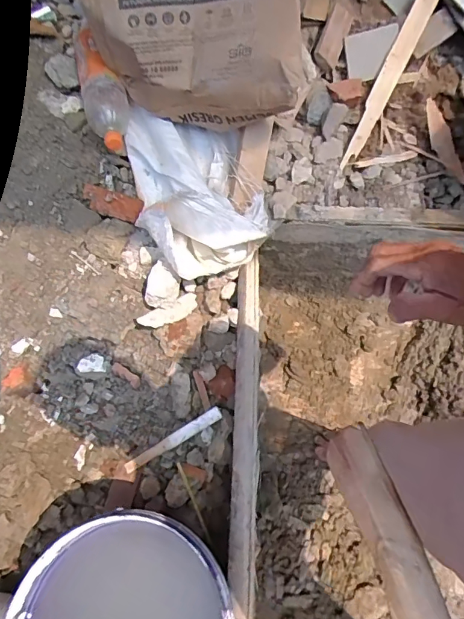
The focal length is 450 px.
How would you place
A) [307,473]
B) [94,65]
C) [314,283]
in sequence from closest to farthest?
[94,65]
[307,473]
[314,283]

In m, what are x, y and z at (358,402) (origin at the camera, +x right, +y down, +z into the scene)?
(0.323, 0.237, 1.145)

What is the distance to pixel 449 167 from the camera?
3.310ft

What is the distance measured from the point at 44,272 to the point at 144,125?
342 mm

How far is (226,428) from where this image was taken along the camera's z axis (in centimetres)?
93.7

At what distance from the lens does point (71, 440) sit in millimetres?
946

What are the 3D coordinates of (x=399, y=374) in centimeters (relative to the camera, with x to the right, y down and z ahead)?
(43.4, 16.8, 116.1)

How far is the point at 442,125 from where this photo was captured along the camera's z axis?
0.992 meters

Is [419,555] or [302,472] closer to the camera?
[419,555]

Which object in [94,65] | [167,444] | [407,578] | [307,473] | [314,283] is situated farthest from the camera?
[314,283]

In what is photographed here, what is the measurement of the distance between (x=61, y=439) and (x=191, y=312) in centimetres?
38.5

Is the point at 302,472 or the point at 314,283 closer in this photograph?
the point at 302,472

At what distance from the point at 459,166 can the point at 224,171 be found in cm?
54.1

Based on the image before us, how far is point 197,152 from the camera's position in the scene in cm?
90.9

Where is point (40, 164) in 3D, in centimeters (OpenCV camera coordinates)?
(-36.4, -27.5, 84.9)

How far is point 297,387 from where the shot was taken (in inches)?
45.28

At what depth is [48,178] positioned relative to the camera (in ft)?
2.786

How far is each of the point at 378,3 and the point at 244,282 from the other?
26.05 inches

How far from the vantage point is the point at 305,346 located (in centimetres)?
118.5

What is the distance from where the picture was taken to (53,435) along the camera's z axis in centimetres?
93.9

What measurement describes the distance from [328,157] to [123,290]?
1.782 feet

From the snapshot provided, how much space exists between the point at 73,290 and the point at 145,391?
261 millimetres

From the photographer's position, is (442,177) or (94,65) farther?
(442,177)
